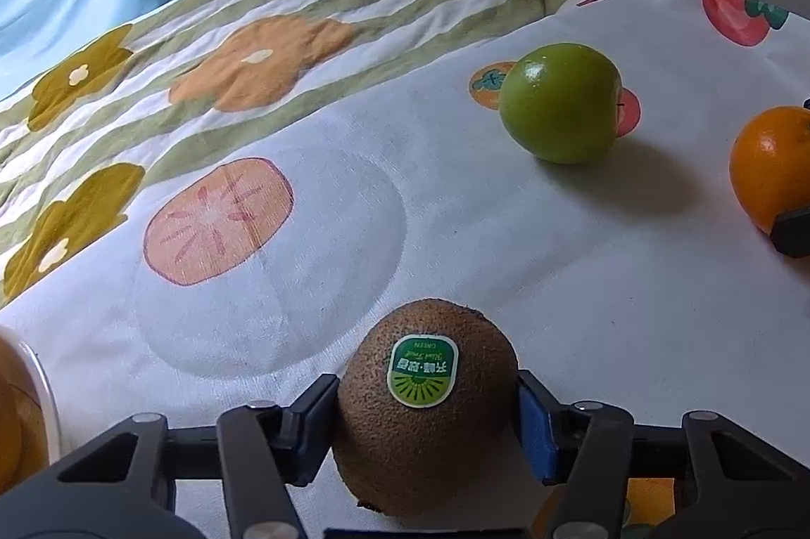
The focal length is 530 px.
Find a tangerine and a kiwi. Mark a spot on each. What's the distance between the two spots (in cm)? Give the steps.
Tangerine: at (788, 160), depth ≈ 15.8 cm
Kiwi: at (413, 436), depth ≈ 12.2 cm
Gap in the image plane ≈ 16.0 cm
Depth gap = 15.8 − 12.2 = 3.6 cm
Straight-line distance = √(gap in the image plane² + depth gap²) = √(16.0² + 3.6²) = 16.4 cm
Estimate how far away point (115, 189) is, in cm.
56.8
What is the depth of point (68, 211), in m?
0.564
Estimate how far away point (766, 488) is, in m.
0.064
